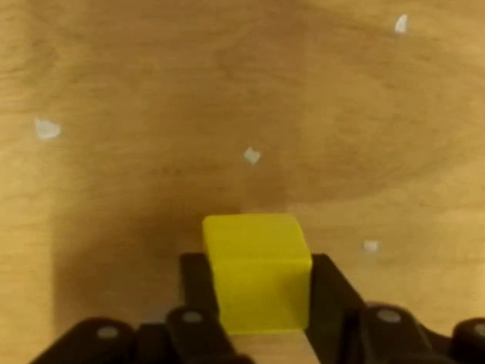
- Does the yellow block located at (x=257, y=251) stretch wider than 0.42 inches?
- yes
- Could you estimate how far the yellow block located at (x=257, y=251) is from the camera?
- That's 6.2 inches.
